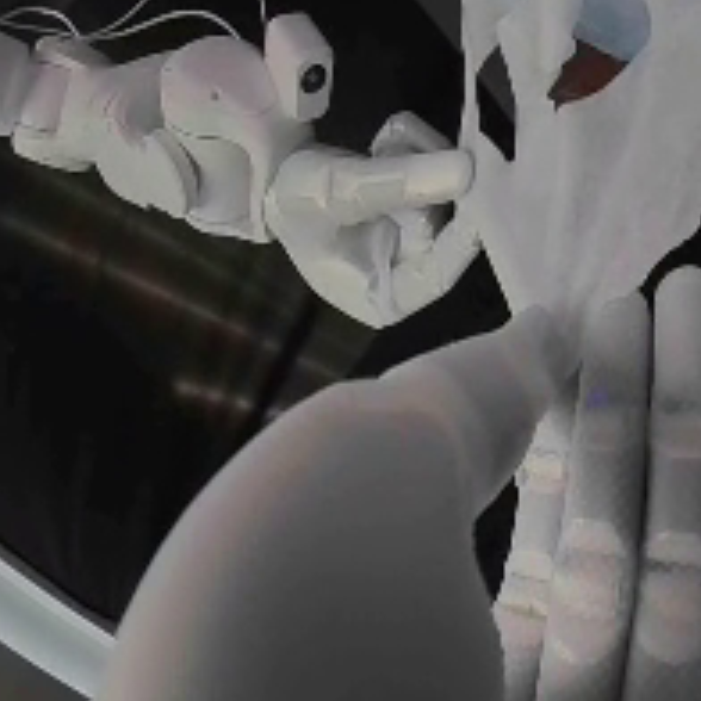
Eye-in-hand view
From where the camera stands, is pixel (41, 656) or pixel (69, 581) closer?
Pixel (41, 656)
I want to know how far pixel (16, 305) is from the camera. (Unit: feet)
Around 3.8 feet
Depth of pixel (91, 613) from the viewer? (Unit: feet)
Around 4.3 feet
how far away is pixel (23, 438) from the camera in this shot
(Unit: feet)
Around 4.0 feet
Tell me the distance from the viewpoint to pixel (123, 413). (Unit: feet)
Around 4.0 feet
